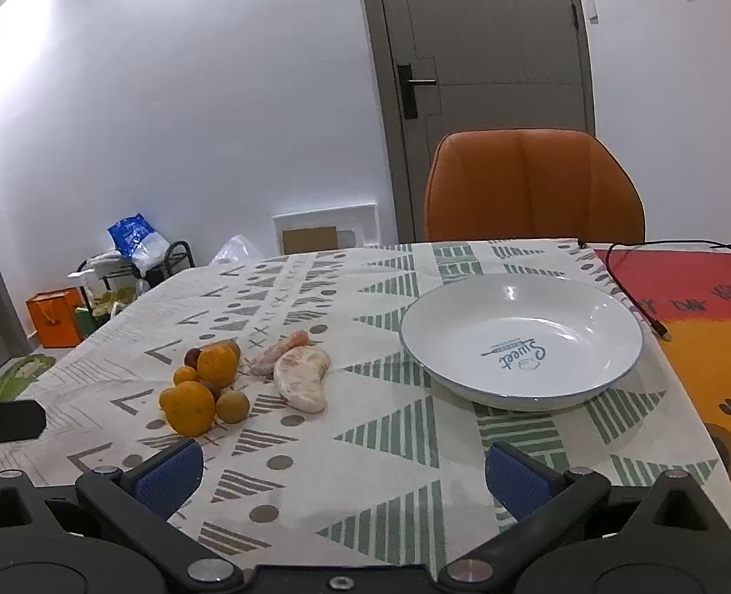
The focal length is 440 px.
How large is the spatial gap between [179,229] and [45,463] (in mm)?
1892

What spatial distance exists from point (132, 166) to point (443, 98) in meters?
1.478

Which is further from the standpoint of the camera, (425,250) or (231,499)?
(425,250)

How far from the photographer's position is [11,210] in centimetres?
205.0

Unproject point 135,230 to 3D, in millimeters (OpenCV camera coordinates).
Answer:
(-1093, -337, 1906)

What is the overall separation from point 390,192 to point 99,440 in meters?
1.650

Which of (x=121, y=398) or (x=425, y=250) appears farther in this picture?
(x=425, y=250)

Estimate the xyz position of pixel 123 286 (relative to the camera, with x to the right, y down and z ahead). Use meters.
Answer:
(-1.235, -0.075, 2.034)

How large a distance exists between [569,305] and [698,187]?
926mm

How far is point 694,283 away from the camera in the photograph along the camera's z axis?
1.521 feet

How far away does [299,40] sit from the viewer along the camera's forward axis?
160.2 cm

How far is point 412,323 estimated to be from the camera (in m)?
0.375

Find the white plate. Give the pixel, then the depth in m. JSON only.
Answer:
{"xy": [454, 300], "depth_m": 0.421}

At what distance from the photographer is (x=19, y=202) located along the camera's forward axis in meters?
2.025

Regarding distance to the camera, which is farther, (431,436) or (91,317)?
(91,317)

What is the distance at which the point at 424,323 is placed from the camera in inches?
15.25

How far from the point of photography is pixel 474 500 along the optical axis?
0.774 ft

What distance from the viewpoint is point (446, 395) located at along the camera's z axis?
33.1 centimetres
